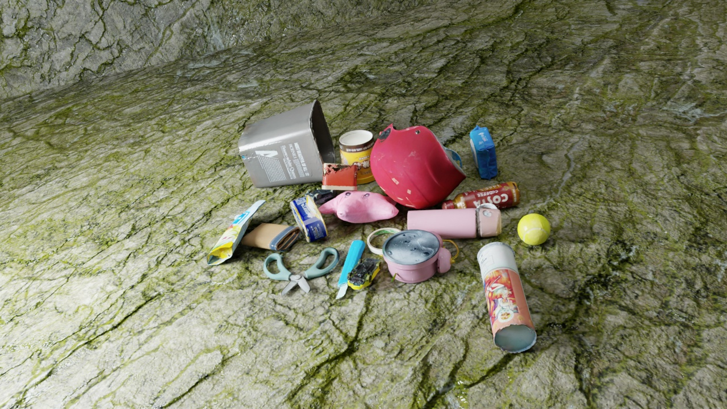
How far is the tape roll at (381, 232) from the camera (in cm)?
115.8
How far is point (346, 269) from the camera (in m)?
1.084
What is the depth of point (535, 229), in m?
1.044
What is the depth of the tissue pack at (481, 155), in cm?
135.8
